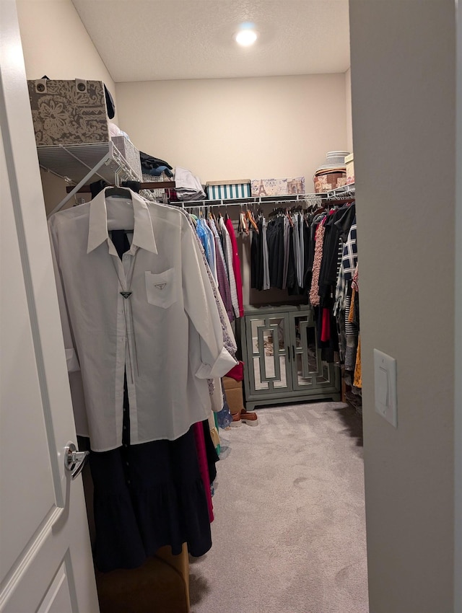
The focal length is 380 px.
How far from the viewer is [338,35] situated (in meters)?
3.01

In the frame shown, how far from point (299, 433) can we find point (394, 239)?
262cm

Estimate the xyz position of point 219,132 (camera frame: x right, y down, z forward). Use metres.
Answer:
(-0.12, -1.72, 3.76)

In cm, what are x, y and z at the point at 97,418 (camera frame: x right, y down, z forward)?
(-48, 40, 136)

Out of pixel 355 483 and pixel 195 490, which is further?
pixel 355 483

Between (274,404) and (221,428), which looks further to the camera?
(274,404)

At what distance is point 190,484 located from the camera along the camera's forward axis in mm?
1441

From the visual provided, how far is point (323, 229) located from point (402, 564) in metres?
2.60

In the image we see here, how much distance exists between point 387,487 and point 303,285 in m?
2.76

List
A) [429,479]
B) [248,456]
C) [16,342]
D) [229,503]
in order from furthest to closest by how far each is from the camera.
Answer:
1. [248,456]
2. [229,503]
3. [16,342]
4. [429,479]

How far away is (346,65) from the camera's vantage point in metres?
3.62

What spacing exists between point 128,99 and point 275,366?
2890 mm

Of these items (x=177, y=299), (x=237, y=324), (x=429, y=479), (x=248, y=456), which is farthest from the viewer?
(x=237, y=324)

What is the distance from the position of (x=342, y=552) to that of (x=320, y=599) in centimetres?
28

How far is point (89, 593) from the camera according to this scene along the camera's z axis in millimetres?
1013

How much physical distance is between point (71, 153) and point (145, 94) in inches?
103

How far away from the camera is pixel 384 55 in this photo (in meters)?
0.60

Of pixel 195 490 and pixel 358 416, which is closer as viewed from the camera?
pixel 195 490

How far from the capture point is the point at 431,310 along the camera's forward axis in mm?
517

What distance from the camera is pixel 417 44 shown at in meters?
0.50

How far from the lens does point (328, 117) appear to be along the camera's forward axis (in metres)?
3.85

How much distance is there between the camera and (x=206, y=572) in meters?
1.77

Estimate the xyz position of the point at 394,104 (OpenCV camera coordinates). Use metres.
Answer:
(0.25, -0.30, 0.57)
